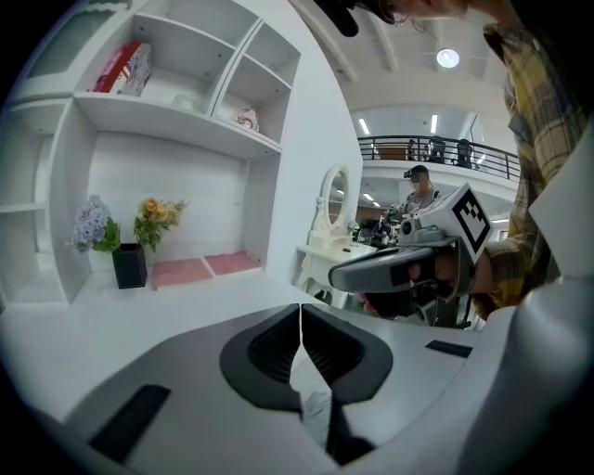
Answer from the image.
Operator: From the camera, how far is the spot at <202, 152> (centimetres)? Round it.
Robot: 47 cm.
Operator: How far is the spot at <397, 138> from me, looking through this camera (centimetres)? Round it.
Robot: 299 cm.
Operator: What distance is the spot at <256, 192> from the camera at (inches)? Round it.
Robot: 24 in.
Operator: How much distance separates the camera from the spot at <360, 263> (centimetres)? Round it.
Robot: 13 cm.
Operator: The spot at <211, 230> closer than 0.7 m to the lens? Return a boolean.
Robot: True
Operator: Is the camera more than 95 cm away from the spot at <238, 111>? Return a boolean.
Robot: False
